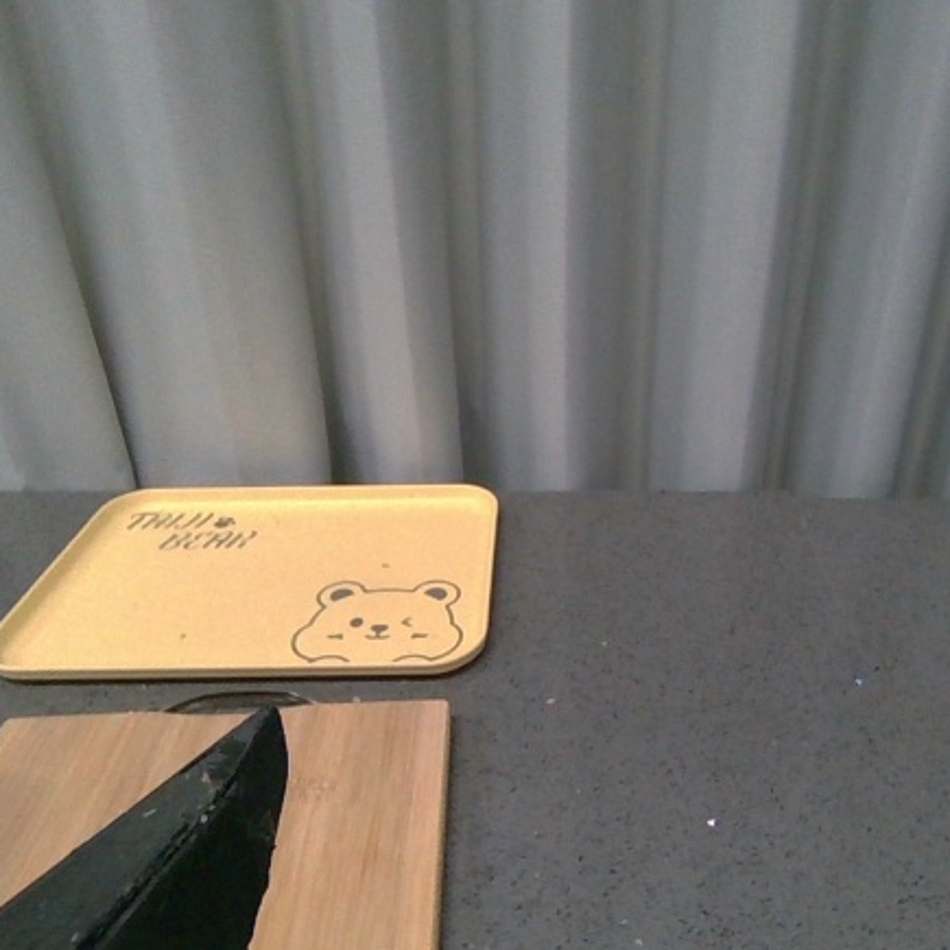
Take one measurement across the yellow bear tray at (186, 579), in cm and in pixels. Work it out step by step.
Actual size ~ 31.8 cm
Edge pixels: (34, 587), (491, 578)
Size in the image = sqrt((491 - 34)**2 + (587 - 578)**2) = 457 px
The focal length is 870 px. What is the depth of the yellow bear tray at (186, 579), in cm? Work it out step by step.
Distance = focal length * actual size / size in the image = 870 * 31.8 / 457 = 60.5 cm
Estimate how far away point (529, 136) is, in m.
0.610
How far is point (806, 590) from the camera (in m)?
0.602
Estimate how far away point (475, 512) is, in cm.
70.4
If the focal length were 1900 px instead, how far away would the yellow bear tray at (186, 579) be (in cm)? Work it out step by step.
Distance = focal length * actual size / size in the image = 1900 * 31.8 / 457 = 132.2 cm
